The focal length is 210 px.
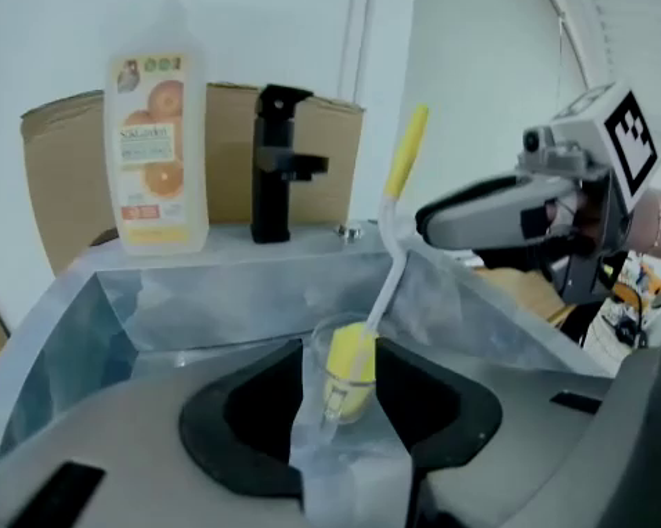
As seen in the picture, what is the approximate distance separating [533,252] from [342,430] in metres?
0.27

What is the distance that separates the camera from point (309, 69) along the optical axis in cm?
26.5

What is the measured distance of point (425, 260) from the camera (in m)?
0.29

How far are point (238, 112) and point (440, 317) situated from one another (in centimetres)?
41.6

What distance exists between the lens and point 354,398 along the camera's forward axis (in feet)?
0.58

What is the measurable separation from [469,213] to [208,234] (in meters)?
0.29

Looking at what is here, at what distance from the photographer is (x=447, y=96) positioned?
1.835 feet

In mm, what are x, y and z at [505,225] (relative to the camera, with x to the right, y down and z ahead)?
(113, -22, 109)

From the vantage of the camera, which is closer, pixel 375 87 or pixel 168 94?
pixel 168 94

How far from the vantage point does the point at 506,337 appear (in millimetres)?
183

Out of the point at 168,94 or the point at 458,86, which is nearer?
the point at 168,94

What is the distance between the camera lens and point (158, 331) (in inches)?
8.77

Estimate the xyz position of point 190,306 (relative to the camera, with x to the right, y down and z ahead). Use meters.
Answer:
(-0.166, 0.052, 0.222)

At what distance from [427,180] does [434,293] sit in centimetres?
63.6

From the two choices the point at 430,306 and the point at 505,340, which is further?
the point at 430,306

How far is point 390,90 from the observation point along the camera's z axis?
31.1cm

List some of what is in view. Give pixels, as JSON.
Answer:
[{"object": "cup", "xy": [342, 375]}]

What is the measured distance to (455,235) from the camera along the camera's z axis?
13.1 centimetres
